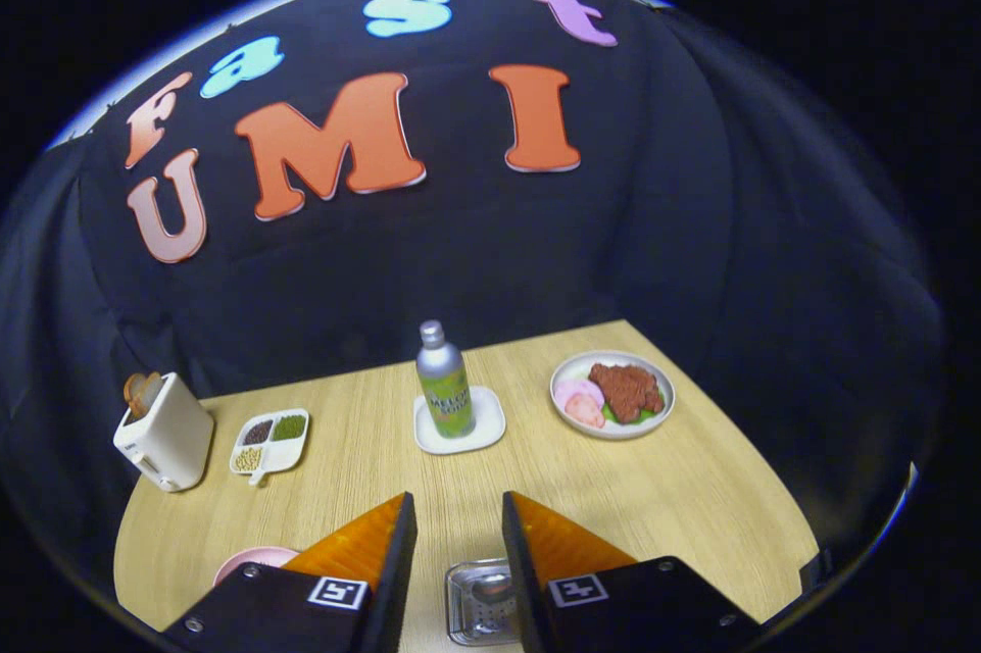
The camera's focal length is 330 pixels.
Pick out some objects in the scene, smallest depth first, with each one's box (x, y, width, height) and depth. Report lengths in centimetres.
pink plate: [214, 546, 83, 39]; 30.4 cm
green bottle: [415, 320, 60, 118]; 41.9 cm
orange letter: [235, 72, 191, 149]; 45.2 cm
fried chicken: [589, 363, 76, 60]; 46.6 cm
white divided dish: [229, 408, 81, 78]; 49.2 cm
white divided dish: [413, 386, 93, 69]; 50.4 cm
round white plate: [548, 350, 128, 89]; 56.4 cm

